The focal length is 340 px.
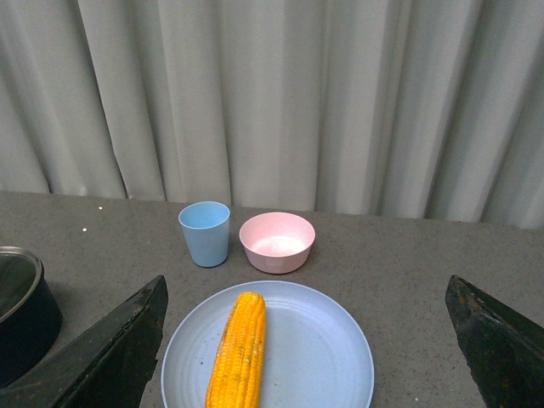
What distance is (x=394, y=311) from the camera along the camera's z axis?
17.92 inches

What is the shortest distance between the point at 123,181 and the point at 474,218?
722mm

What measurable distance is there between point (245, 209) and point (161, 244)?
0.181m

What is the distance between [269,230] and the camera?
1.920ft

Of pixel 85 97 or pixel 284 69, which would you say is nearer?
pixel 284 69

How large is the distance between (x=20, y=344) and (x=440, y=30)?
697 millimetres

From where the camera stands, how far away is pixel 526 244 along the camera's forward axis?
0.580m

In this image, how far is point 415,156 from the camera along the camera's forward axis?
0.615 m

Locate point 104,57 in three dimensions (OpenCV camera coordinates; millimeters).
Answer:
(-276, -247, 550)

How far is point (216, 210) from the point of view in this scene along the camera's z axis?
0.545 metres

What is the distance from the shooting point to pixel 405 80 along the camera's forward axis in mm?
575

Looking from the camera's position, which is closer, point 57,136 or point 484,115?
point 484,115

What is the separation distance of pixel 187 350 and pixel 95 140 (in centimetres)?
47.4

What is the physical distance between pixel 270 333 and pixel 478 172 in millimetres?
474

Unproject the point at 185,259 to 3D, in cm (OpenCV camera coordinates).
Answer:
(-14.2, 8.4, 55.3)

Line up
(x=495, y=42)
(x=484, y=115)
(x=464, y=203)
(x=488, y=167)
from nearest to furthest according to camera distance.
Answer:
(x=495, y=42) → (x=484, y=115) → (x=488, y=167) → (x=464, y=203)

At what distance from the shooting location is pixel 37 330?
399 millimetres

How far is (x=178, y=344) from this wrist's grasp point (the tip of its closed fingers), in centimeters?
33.2

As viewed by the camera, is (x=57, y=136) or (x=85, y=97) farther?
(x=57, y=136)

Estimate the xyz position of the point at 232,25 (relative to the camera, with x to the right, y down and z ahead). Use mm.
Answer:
(-64, -290, 535)

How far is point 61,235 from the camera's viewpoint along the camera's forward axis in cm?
61.6

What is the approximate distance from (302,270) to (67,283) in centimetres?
35.8

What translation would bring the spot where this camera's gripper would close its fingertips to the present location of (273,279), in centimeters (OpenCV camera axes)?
(-0.7, 8.5, 41.0)

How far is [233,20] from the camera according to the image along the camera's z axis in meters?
0.530

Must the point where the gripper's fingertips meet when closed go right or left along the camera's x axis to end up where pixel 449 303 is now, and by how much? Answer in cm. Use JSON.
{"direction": "right", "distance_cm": 4.4}

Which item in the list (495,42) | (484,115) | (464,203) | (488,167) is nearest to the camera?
(495,42)

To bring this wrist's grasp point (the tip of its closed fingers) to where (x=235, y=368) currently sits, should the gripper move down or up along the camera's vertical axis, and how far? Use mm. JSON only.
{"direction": "down", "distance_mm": 133}
